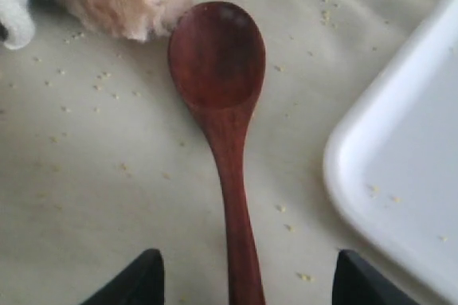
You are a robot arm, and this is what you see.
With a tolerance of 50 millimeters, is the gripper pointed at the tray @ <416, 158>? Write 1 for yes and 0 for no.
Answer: 0
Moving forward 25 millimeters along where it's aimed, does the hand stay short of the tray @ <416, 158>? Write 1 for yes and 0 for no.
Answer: 1
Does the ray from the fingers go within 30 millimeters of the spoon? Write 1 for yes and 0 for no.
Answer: 0
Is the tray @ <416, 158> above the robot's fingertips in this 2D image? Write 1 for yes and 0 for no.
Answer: 1.
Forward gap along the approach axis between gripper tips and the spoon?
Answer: Roughly 73 millimeters ahead of the tips.
